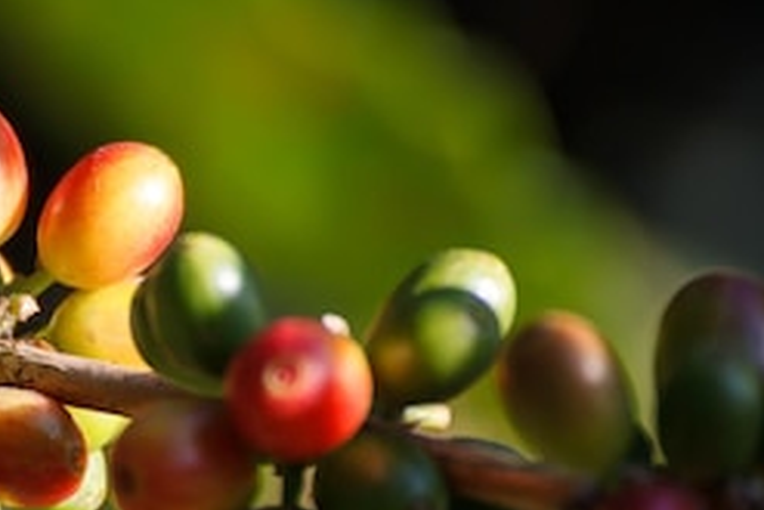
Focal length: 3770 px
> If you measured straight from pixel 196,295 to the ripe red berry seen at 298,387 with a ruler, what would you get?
1.5 cm.
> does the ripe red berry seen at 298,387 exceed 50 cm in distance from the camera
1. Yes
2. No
2
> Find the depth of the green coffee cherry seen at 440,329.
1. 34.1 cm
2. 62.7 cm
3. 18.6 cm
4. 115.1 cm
1
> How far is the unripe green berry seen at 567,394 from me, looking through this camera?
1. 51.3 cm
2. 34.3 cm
2
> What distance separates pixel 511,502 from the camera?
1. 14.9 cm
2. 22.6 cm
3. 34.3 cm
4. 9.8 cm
3
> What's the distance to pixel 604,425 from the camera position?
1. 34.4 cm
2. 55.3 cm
1
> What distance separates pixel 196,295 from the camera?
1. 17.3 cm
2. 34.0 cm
2
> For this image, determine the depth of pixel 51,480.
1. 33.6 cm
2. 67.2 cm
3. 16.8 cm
1
